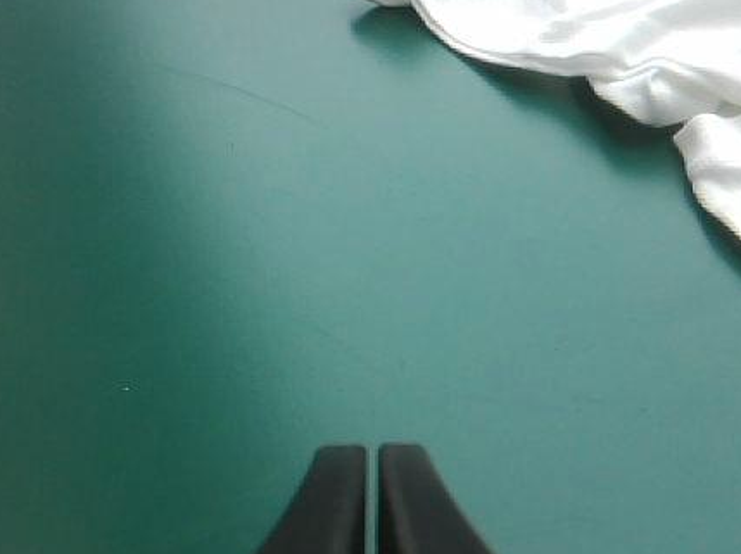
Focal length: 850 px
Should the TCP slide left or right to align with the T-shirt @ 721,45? right
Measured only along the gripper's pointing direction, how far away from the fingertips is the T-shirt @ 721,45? 24.6 cm
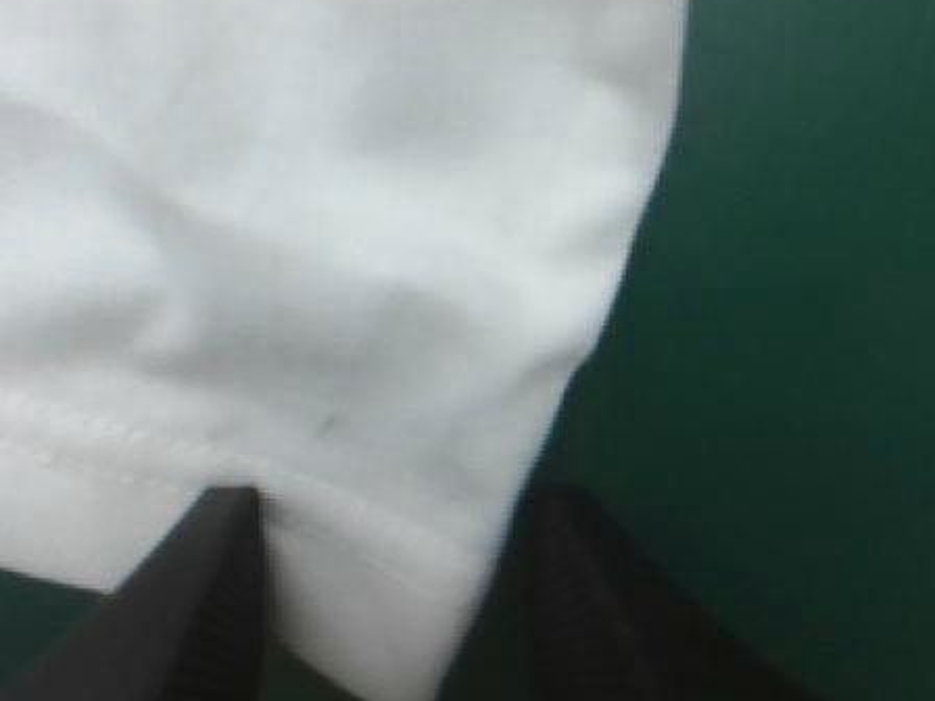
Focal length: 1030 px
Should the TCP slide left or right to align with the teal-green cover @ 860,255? right
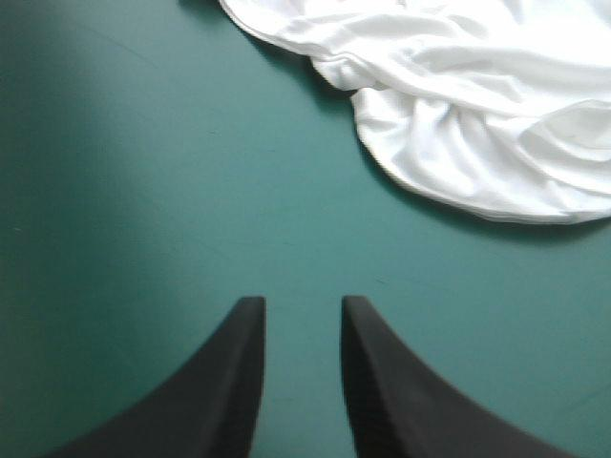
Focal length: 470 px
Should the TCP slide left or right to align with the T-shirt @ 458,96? right
